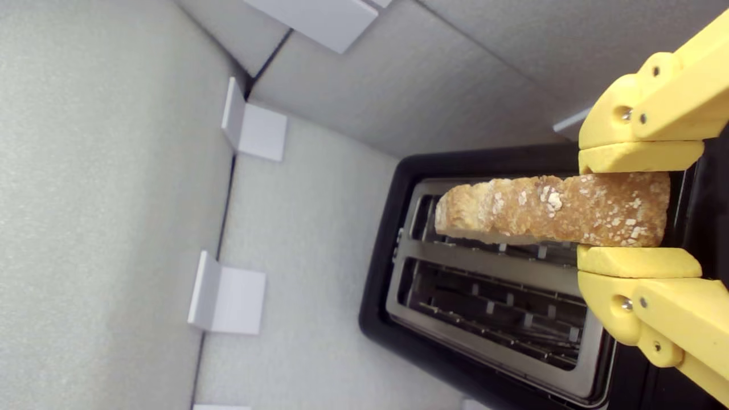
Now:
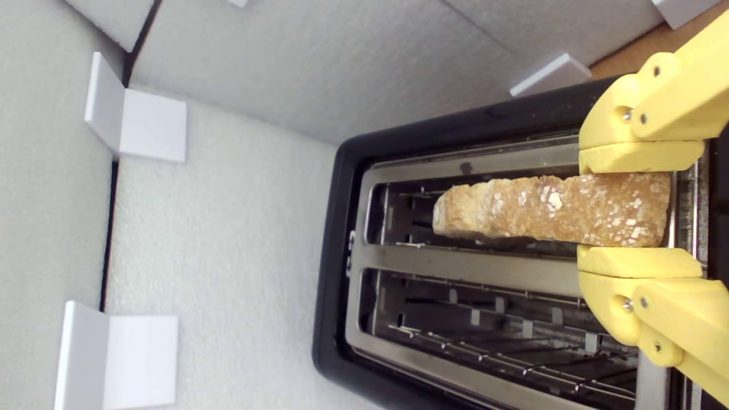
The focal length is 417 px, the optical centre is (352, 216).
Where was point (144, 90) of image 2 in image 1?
[259, 105]
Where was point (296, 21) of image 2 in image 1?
[376, 67]
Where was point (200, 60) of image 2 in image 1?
[302, 88]
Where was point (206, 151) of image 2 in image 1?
[297, 155]
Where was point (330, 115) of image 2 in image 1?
[395, 134]
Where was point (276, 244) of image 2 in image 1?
[340, 232]
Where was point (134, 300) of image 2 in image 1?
[238, 258]
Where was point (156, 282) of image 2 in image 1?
[253, 247]
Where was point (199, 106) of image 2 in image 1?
[296, 120]
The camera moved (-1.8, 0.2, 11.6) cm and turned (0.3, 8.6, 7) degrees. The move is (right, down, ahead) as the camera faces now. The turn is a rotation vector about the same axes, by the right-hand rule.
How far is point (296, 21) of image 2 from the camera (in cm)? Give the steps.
Same point in image 1: (376, 67)
Lens distortion: small
Without the rotation = (376, 67) rotated by (-0.3, -8.6, -7) degrees = (295, 71)
Shift in y = 71 - 21 = 50 px
Pixels from centre = 71 - 216 = -145 px
Depth = (focal length * move down - pixels from centre * move ahead) / shift = (417 * 0.2 - (-145) * 11.6) / 50 = (83.4 - (-1682)) / 50 = 1765.4 / 50 = 35.3 cm
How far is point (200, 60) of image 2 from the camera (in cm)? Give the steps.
Same point in image 1: (302, 88)
Lens distortion: small
Without the rotation = (302, 88) rotated by (-0.3, -8.6, -7) degrees = (221, 97)
Shift in y = 97 - 60 = 37 px
Pixels from centre = 97 - 216 = -119 px
Depth = (focal length * move down - pixels from centre * move ahead) / shift = (417 * 0.2 - (-119) * 11.6) / 37 = (83.4 - (-1380.4)) / 37 = 1463.8 / 37 = 39.6 cm
